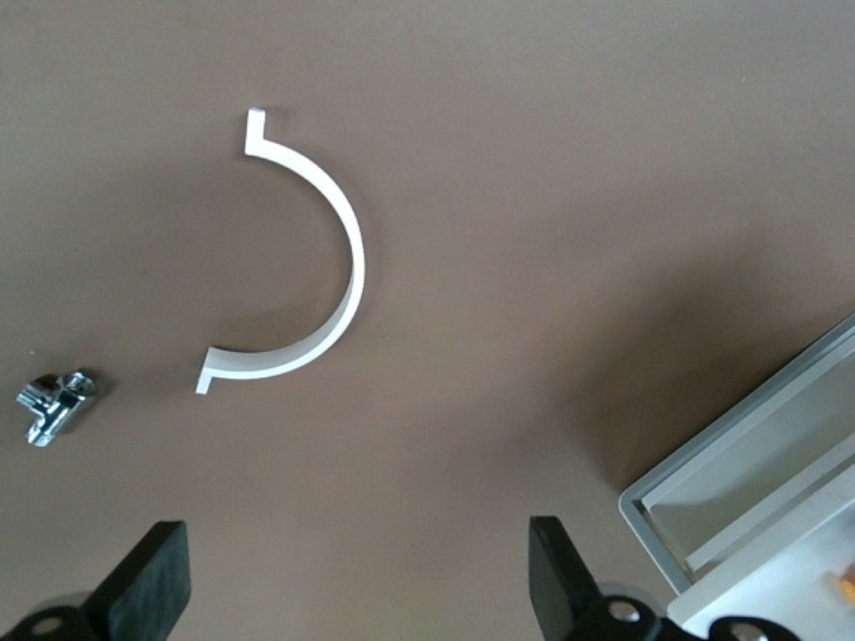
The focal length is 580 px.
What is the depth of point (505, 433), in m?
0.467
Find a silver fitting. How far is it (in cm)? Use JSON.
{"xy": [56, 402], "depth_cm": 39.5}
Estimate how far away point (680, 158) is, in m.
0.395
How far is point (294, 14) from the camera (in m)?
0.335
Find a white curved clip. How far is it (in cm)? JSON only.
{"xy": [222, 364], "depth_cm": 40.1}
